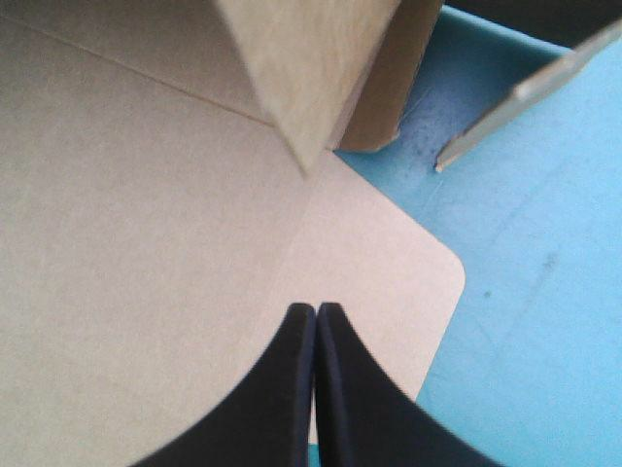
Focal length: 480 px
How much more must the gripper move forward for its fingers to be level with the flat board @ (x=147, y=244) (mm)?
171
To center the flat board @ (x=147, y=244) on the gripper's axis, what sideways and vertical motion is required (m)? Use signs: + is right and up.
[-0.104, -0.053]
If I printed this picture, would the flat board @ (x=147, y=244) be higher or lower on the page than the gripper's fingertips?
higher
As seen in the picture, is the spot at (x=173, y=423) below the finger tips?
yes
